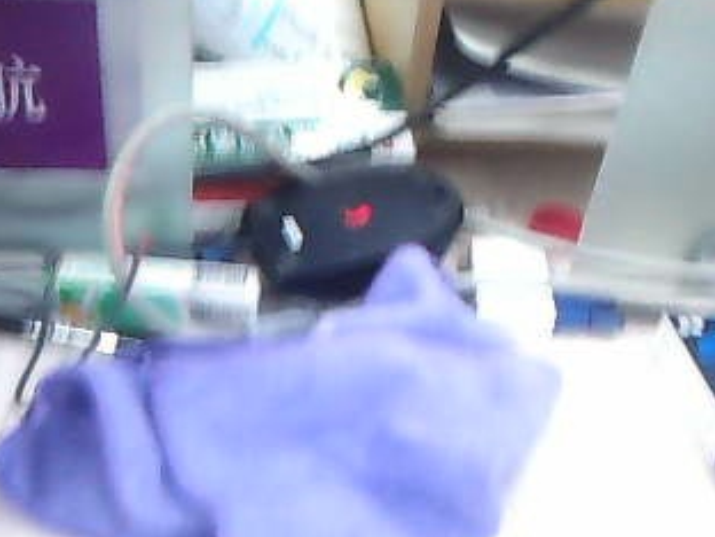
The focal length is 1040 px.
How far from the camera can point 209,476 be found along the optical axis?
15.44 inches

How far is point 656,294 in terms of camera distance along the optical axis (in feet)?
1.701

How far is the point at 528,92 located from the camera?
0.544 m

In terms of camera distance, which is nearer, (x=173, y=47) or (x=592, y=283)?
(x=173, y=47)

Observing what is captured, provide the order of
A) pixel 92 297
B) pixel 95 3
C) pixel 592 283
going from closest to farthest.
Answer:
pixel 95 3 → pixel 92 297 → pixel 592 283

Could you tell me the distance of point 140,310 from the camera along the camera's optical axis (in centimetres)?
47.1

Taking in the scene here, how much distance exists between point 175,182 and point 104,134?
43mm

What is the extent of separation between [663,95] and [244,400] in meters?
0.240

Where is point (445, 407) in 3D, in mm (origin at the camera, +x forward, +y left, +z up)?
(415, -36, -56)

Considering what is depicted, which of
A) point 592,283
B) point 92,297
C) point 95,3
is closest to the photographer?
point 95,3

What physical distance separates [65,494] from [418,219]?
0.691ft

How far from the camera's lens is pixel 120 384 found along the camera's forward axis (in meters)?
0.391

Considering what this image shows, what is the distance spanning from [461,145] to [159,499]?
0.985ft

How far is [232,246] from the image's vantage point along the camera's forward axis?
495mm

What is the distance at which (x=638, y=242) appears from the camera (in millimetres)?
543

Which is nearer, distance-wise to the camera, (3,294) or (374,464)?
(374,464)

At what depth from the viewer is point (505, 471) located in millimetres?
410

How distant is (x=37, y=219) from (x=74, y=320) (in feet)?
0.156

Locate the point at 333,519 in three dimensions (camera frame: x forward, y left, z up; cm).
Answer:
(38.6, 0.9, -9.5)

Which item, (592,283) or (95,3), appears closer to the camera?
(95,3)

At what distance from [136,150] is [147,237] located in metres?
0.078

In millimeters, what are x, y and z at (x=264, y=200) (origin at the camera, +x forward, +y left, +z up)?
(498, 44, 32)

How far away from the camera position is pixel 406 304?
0.449 meters
